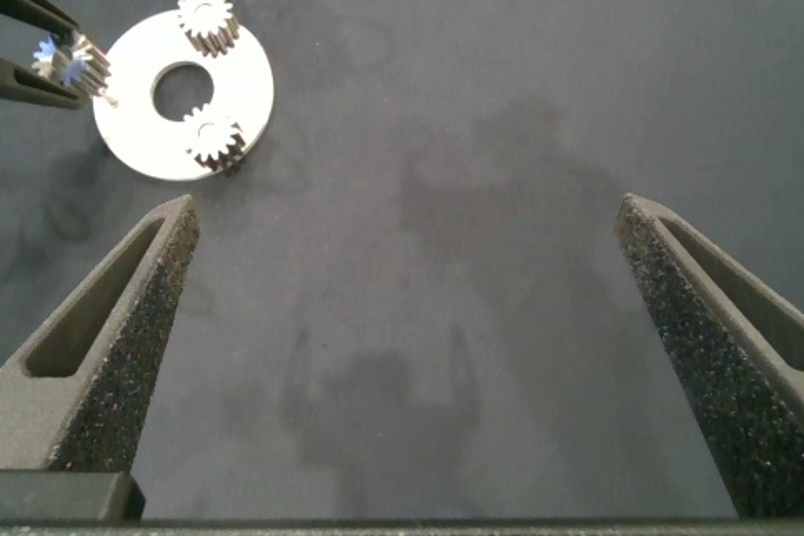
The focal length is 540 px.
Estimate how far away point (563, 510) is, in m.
0.352
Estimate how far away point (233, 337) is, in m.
0.383
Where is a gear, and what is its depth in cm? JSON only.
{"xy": [207, 20], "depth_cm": 38.9}
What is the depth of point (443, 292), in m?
0.382
